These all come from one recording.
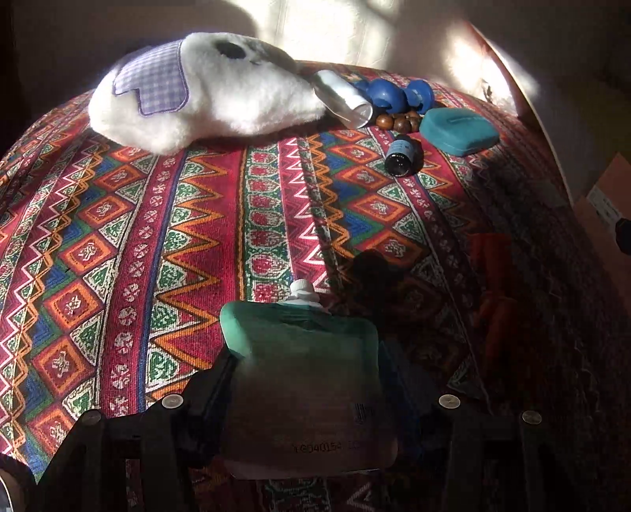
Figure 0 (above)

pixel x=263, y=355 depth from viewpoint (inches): 4
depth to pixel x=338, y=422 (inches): 3
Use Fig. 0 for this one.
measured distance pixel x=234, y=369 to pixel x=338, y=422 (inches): 2
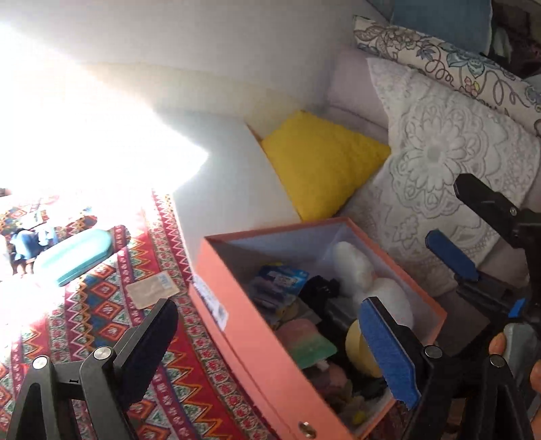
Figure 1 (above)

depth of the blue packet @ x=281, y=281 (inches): 13
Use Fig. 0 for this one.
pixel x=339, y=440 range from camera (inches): 3
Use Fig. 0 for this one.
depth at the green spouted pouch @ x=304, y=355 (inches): 4
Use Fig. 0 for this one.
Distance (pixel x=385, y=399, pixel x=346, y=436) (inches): 1
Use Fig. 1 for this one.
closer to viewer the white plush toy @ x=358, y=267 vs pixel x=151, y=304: pixel x=151, y=304
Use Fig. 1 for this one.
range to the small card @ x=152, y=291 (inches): 11
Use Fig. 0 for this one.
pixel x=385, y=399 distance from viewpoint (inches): 4
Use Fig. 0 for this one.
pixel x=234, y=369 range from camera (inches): 4
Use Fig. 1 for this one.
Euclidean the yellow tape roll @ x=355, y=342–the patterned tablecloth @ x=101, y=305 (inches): 14
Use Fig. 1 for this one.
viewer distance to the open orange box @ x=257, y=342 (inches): 8
